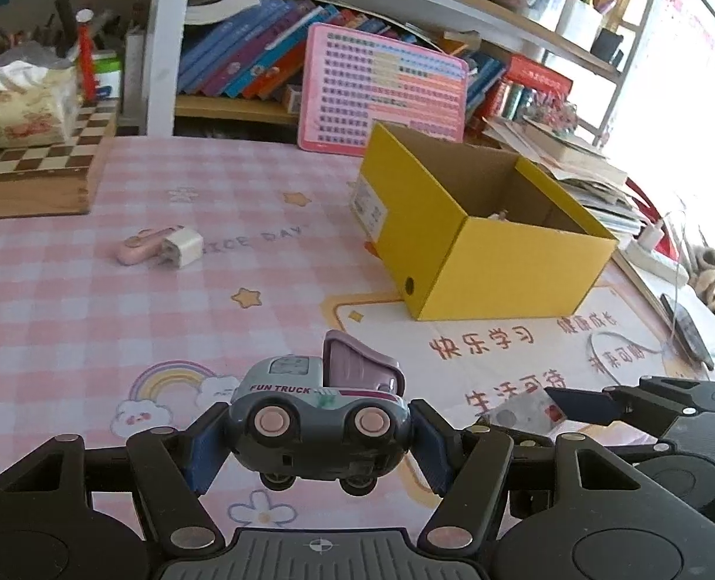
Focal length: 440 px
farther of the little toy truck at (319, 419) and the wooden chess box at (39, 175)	The wooden chess box.
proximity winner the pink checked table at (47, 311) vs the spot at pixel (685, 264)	The pink checked table at (47, 311).
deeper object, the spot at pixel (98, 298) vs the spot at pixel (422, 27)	The spot at pixel (422, 27).
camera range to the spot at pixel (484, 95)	841 millimeters.
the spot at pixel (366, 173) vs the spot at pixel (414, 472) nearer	The spot at pixel (414, 472).
